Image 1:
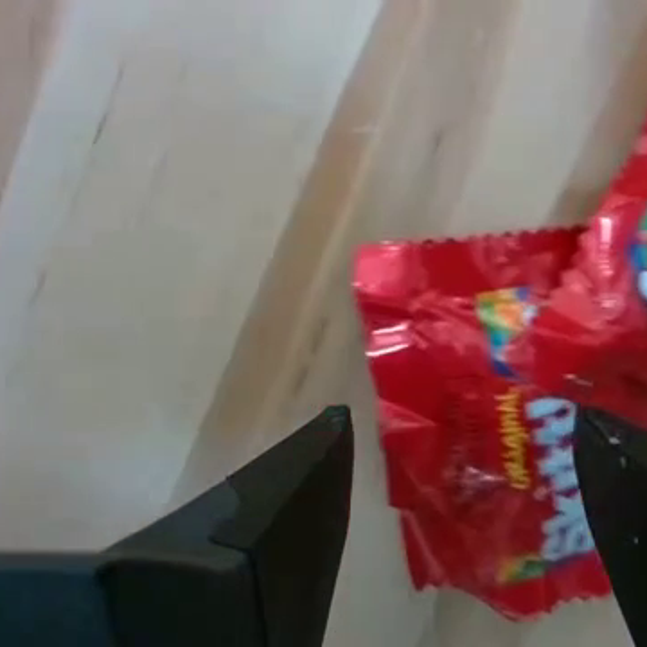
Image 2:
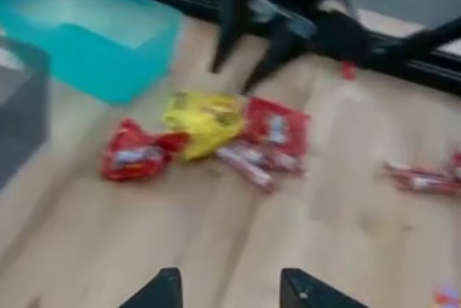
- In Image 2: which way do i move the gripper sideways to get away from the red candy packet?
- Right
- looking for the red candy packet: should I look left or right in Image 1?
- Right
